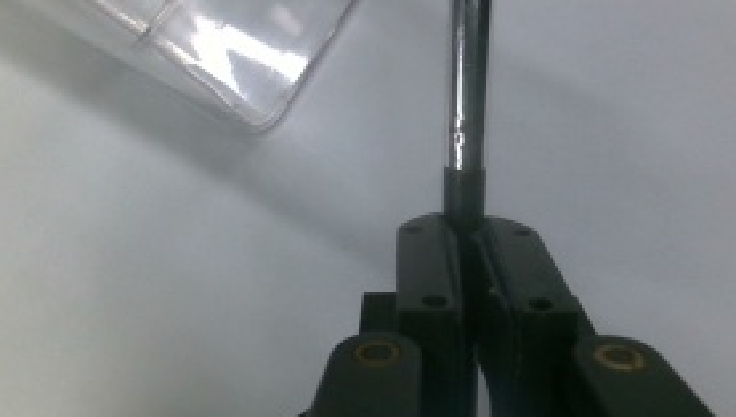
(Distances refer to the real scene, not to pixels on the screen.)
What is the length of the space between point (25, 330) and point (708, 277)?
17.1cm

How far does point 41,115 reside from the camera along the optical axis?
0.157 meters

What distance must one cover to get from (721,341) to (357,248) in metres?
0.089

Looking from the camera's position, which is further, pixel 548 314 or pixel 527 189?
pixel 527 189

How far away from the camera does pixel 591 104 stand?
137 millimetres

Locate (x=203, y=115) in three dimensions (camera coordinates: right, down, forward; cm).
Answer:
(-4.1, -2.3, 15.1)

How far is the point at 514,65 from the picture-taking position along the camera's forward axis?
0.460 ft

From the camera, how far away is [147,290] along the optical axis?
150mm

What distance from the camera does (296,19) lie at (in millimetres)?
148

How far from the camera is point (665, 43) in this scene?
0.135 meters

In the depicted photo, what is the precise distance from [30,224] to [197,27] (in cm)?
6.7

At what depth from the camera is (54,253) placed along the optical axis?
15.4 cm

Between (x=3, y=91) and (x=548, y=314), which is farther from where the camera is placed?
(x=3, y=91)

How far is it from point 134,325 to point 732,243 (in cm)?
14.8

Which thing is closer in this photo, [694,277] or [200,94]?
[694,277]

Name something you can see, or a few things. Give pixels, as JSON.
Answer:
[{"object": "clear two-compartment holder", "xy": [235, 22]}]

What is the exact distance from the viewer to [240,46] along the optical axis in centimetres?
15.0

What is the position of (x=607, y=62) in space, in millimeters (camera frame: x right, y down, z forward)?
(58, -35, 137)
